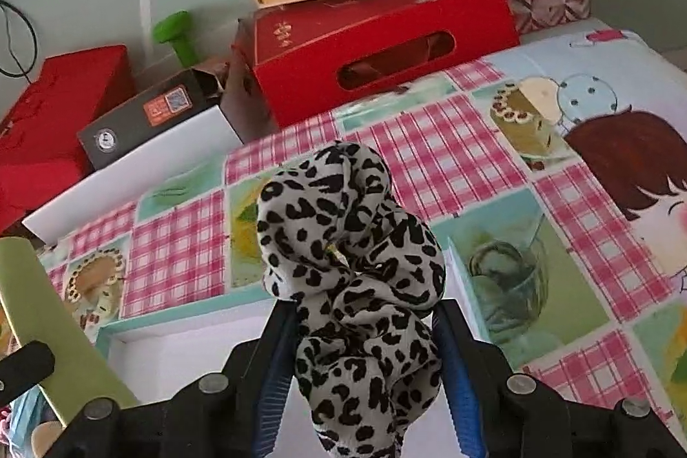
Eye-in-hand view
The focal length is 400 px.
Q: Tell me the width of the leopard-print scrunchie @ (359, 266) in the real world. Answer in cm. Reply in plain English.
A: The width across the leopard-print scrunchie @ (359, 266) works out to 4.4 cm.
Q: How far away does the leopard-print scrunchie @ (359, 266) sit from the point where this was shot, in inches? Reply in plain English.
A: The z-distance from the camera to the leopard-print scrunchie @ (359, 266) is 4.5 in.
